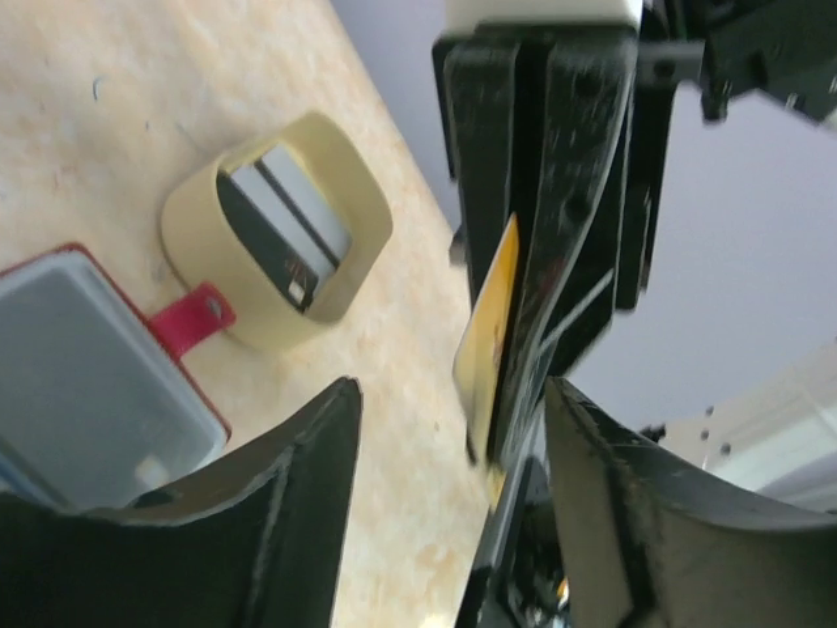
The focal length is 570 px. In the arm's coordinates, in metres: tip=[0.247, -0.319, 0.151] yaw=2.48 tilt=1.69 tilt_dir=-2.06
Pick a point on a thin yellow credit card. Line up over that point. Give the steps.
Thin yellow credit card: at (487, 340)
Spot straight below the gripper: (127, 545)
Offset right in the picture: about 0.008 m
Offset up in the picture: about 0.021 m
Picture right, in the arm's axes = (cos(yaw), sin(yaw)) = (cos(2.48), sin(2.48)) = (-0.789, 0.614)
Picture up, in the arm's axes = (-sin(yaw), cos(yaw)) = (-0.614, -0.789)
Move = offset right * picture right + offset up * picture up = 0.008 * (-0.789, 0.614) + 0.021 * (-0.614, -0.789) = (-0.019, -0.012) m
Goal = tip + move = (0.247, -0.319) + (-0.019, -0.012) = (0.228, -0.331) m
Length of the move = sqrt((-0.019)^2 + (-0.012)^2) = 0.022 m
Lined up before moving (within 0.02 m)? 0.022 >= 0.02, so no
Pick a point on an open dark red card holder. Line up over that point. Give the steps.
Open dark red card holder: at (56, 373)
Spot straight below the gripper: (127, 545)
Offset right in the picture: about -0.056 m
Offset up in the picture: about 0.027 m
Picture right, in the arm's axes = (cos(yaw), sin(yaw)) = (cos(2.48), sin(2.48)) = (-0.789, 0.614)
Picture up, in the arm's axes = (-sin(yaw), cos(yaw)) = (-0.614, -0.789)
Move = offset right * picture right + offset up * picture up = -0.056 * (-0.789, 0.614) + 0.027 * (-0.614, -0.789) = (0.028, -0.056) m
Goal = tip + move = (0.247, -0.319) + (0.028, -0.056) = (0.275, -0.375) m
Length of the move = sqrt(0.028^2 + (-0.056)^2) = 0.063 m
Lined up before moving (within 0.02 m)? 0.063 >= 0.02, so no
